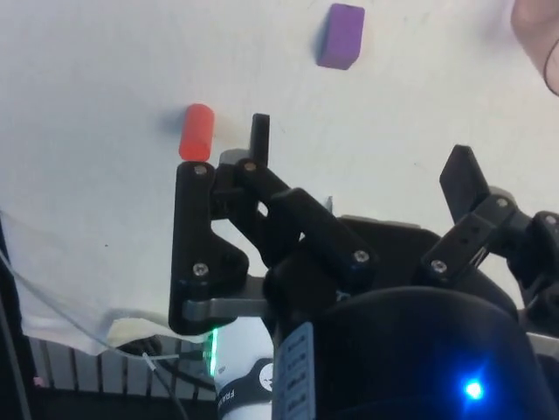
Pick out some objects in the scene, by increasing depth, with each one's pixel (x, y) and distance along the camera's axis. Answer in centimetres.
- purple block: [343, 34]; 45.0 cm
- red cylinder: [196, 137]; 47.4 cm

